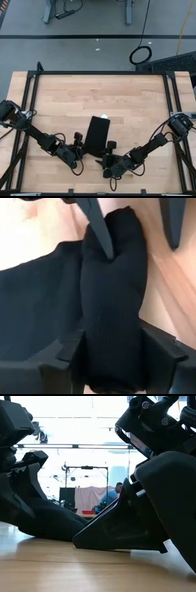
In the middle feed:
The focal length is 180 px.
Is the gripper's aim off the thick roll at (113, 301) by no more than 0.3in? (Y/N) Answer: N
